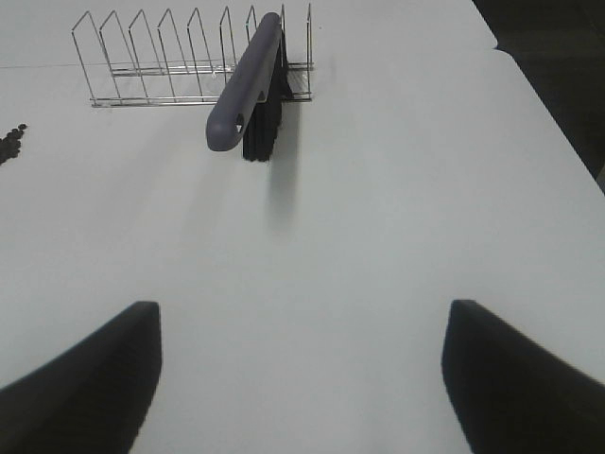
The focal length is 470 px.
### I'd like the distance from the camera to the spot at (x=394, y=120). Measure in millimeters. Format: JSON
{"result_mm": 612}

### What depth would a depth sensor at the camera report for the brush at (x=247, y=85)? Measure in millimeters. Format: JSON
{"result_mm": 450}

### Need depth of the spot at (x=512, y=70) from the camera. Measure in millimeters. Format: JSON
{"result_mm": 690}

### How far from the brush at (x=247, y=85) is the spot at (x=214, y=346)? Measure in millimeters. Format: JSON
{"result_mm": 239}

